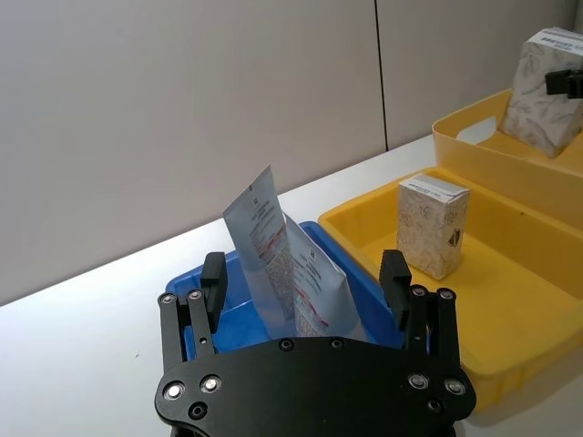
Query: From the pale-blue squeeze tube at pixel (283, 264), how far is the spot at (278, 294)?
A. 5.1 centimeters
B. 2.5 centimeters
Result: B
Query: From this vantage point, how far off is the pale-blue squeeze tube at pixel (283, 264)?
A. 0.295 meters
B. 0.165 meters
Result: A
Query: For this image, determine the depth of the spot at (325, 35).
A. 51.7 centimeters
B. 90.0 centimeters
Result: A
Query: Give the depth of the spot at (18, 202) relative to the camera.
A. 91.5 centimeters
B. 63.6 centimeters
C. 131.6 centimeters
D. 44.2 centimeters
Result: D
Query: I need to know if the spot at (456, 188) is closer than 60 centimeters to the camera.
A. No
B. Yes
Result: B
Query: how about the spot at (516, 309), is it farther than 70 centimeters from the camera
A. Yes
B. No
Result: B
